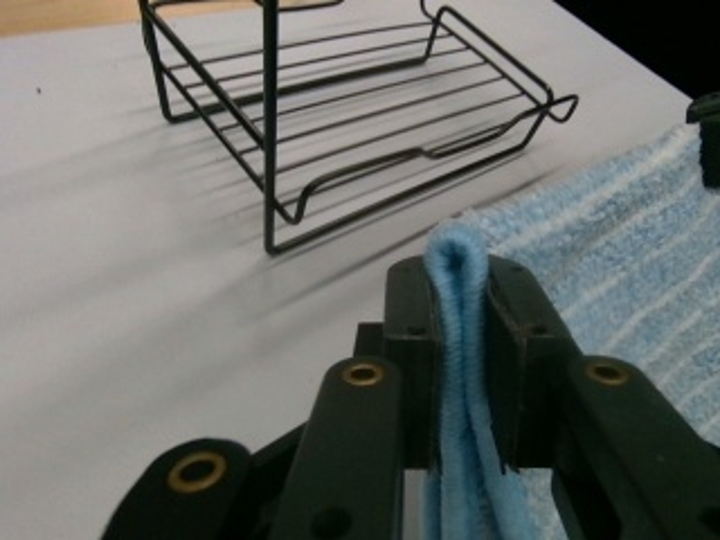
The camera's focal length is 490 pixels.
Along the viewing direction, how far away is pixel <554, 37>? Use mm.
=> 445 millimeters.
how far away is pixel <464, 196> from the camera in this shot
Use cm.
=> 28.5 centimeters.
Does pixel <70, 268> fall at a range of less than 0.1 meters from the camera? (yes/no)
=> No.
